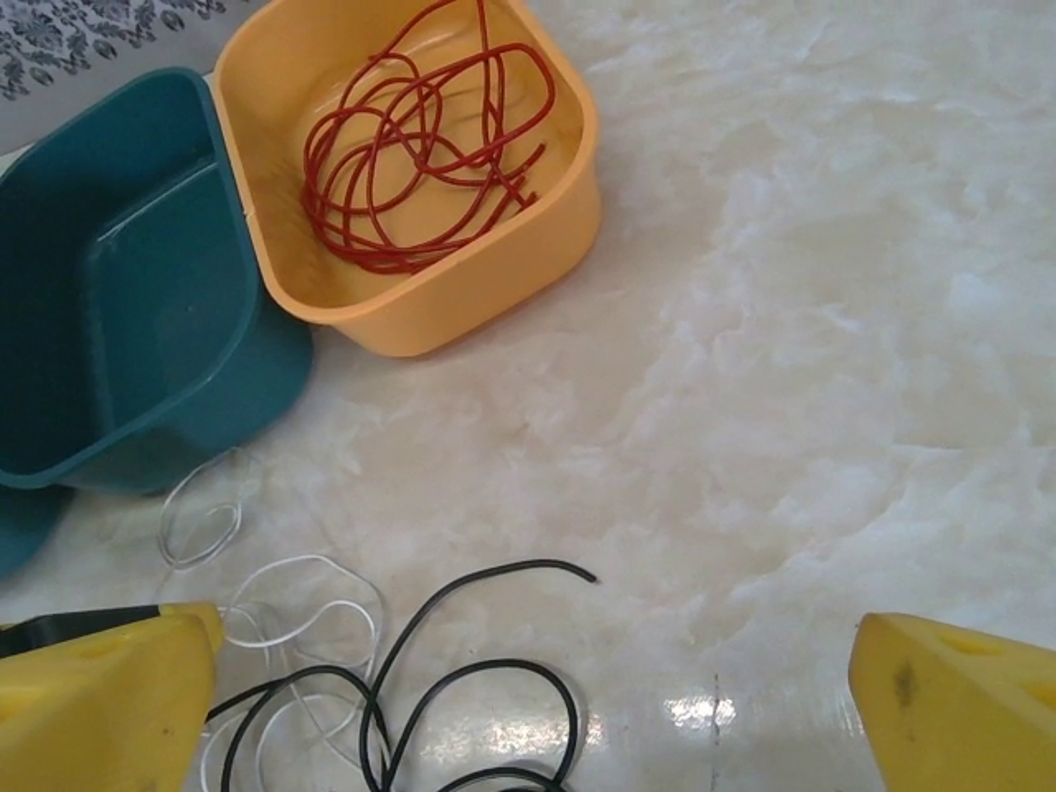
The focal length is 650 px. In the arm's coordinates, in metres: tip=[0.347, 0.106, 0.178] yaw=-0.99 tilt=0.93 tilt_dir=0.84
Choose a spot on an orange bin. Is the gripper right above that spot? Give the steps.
Orange bin: pixel (284, 70)
Spot straight below the gripper: (677, 681)
Gap right in the picture ≈ -0.195 m
Gap up in the picture ≈ 0.344 m
Picture right, in the arm's axes = (cos(yaw), sin(yaw)) = (cos(-0.99), sin(-0.99)) = (0.549, -0.836)
Picture up, in the arm's axes = (-sin(yaw), cos(yaw)) = (0.836, 0.549)
Move = gap right × picture right + gap up × picture up = -0.195 × (0.549, -0.836) + 0.344 × (0.836, 0.549) = (0.181, 0.352) m
New position = tip + move = (0.347, 0.106) + (0.181, 0.352) = (0.528, 0.458) m
Length of the move = √(0.181² + 0.352²) = 0.396 m
Lined up (within 0.02 m)? 0.396 ≥ 0.02, so no
